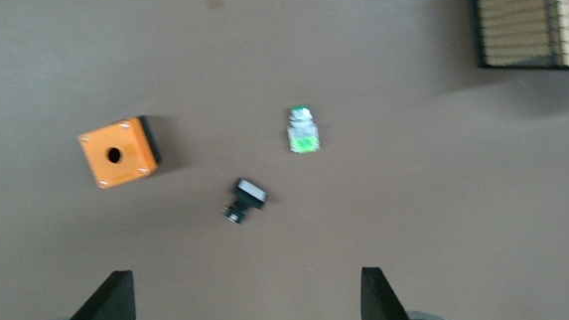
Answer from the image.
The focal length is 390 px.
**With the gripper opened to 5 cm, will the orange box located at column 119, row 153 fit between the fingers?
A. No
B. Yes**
A

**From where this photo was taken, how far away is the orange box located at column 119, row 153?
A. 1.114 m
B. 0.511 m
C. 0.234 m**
B

